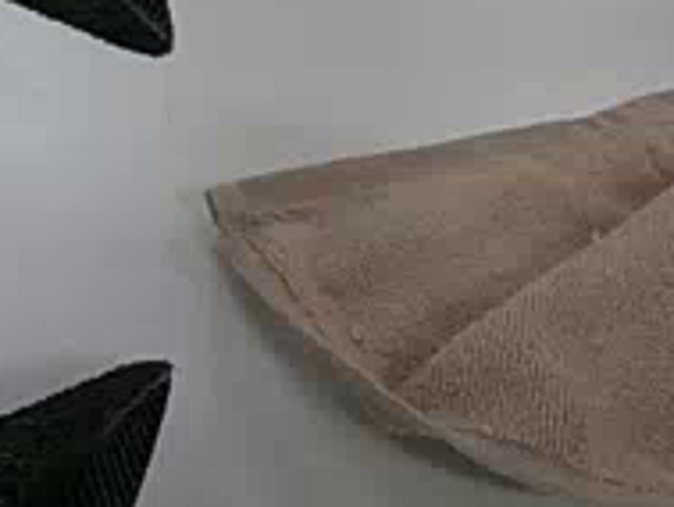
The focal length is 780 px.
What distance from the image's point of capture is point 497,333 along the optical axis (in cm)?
24.0

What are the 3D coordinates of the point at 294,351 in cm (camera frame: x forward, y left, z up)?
(23.6, 1.2, -2.9)

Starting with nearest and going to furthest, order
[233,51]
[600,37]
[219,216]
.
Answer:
[219,216]
[233,51]
[600,37]

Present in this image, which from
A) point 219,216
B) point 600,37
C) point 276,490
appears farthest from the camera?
point 600,37

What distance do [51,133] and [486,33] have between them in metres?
0.18

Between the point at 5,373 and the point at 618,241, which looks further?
the point at 618,241

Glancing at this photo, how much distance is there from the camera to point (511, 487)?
0.744 ft

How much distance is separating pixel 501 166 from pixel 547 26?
102 mm

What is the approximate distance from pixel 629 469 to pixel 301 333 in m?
0.11

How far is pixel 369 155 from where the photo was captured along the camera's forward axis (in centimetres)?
28.4

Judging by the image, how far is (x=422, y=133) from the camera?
295mm

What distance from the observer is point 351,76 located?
30.3 centimetres

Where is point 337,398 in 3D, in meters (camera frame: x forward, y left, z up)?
(0.231, -0.001, -0.042)

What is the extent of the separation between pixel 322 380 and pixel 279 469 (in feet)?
0.10

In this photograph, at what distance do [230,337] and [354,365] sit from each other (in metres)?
0.04

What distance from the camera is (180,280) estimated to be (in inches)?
9.51

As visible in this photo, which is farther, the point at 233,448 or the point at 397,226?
the point at 397,226

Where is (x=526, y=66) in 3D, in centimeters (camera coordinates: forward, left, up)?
(33.2, -8.4, 8.3)

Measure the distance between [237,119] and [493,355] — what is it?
0.402ft

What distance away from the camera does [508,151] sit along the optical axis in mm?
298

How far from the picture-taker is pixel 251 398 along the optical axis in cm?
22.6

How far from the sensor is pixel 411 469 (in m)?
0.22
